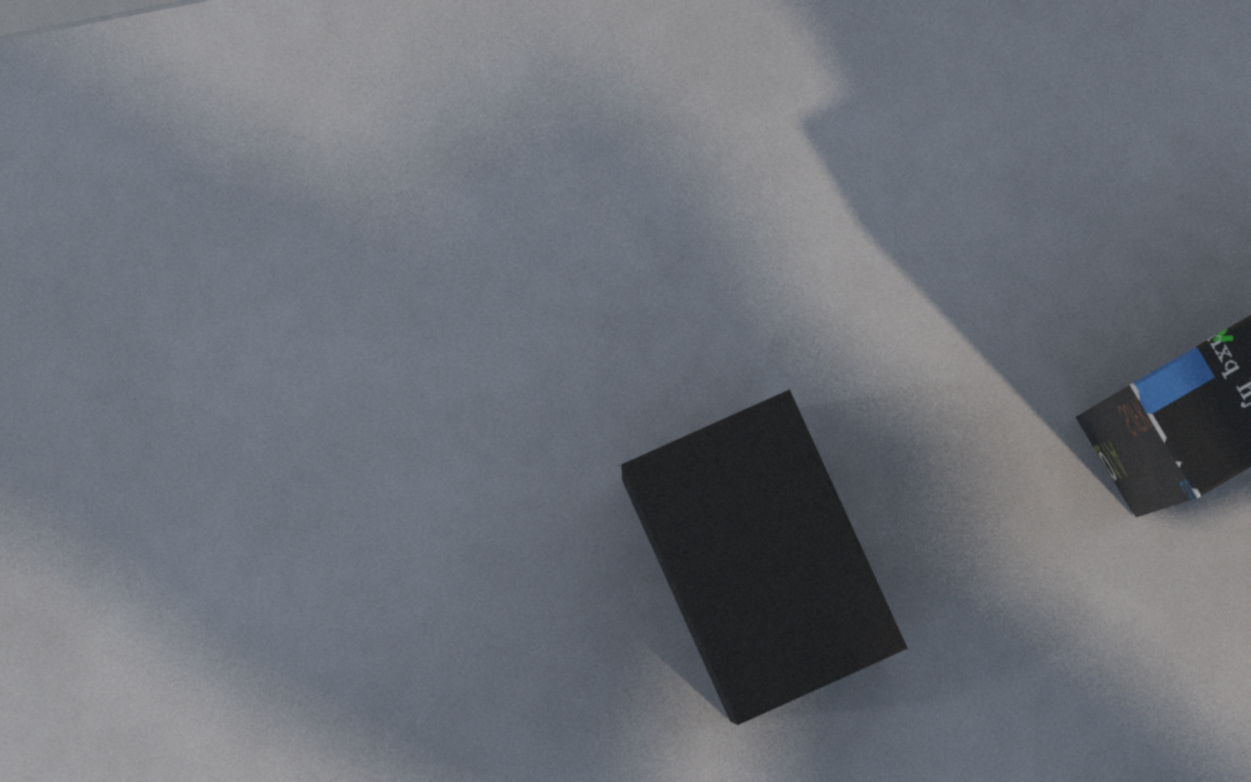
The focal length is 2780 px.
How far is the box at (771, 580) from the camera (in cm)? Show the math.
True size ≈ 6.2 cm
Opposite edges: (703, 428), (820, 687)
Apparent size = √((820 − 703)² + (687 − 428)²) = 284 px
Depth = focal length × true size ÷ apparent size = 2780 × 6.2 ÷ 284 = 60.7 cm
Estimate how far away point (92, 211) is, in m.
0.671
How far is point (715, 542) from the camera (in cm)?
61.1
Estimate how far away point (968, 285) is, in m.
0.669
